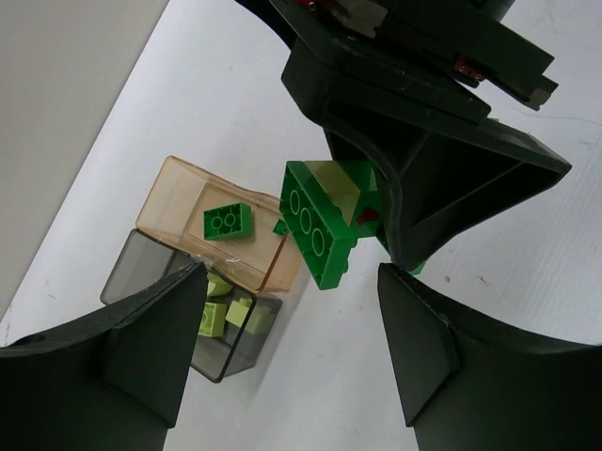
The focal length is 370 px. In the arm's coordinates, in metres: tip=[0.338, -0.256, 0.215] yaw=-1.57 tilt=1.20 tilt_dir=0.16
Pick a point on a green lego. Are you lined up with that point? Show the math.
Green lego: pixel (230, 221)
Where the gripper would land if lowered straight down: (308, 278)
Offset right in the picture ~ -0.146 m
Offset up in the picture ~ 0.089 m
Picture right, in the arm's axes = (cos(yaw), sin(yaw)) = (cos(-1.57), sin(-1.57)) = (0.001, -1.000)
Picture up, in the arm's axes = (-sin(yaw), cos(yaw)) = (1.000, 0.001)
Move = offset right * picture right + offset up * picture up = -0.146 * (0.001, -1.000) + 0.089 * (1.000, 0.001) = (0.089, 0.146) m
Goal = tip + move = (0.338, -0.256) + (0.089, 0.146) = (0.427, -0.110) m
Distance to move = sqrt(0.089**2 + 0.146**2) = 0.171 m
Lined up (within 0.02 m)? 0.171 >= 0.02, so no
